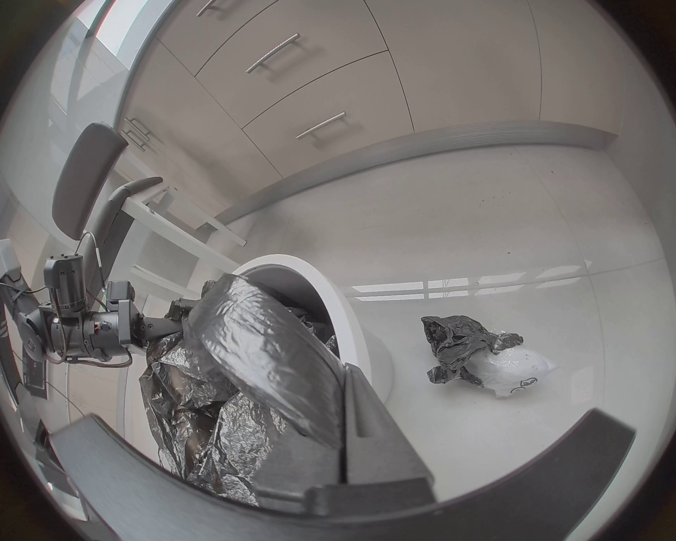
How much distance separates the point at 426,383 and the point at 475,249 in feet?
0.89

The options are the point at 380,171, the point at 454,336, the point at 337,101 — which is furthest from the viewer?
the point at 380,171

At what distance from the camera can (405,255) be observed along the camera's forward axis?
14.99 inches

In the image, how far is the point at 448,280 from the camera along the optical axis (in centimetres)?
31.6

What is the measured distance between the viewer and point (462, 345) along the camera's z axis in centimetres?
18.5

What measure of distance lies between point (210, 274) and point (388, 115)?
3.140 feet

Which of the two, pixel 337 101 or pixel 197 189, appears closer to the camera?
pixel 337 101

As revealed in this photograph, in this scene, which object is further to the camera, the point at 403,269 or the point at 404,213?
the point at 404,213

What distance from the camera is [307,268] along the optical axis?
14.4 centimetres

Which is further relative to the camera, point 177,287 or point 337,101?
point 177,287

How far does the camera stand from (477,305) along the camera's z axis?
0.27 metres

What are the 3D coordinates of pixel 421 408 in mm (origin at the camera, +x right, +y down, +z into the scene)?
(139, 229, 241)

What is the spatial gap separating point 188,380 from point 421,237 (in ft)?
1.47

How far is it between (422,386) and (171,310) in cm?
38.5

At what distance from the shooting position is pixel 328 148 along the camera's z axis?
1.570 feet

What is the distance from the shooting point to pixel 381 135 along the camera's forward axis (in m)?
0.42

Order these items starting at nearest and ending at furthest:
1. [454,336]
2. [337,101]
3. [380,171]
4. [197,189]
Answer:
[454,336] < [337,101] < [380,171] < [197,189]

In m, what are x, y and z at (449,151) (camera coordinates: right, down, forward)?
(0.354, -0.376, 0.457)

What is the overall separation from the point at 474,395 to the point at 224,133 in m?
0.88

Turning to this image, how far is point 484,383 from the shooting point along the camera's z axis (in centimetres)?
18.9

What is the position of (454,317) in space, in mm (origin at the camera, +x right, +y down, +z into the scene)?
(170, 68, 234)

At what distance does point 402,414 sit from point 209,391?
0.955 ft

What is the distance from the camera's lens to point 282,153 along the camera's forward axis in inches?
19.81
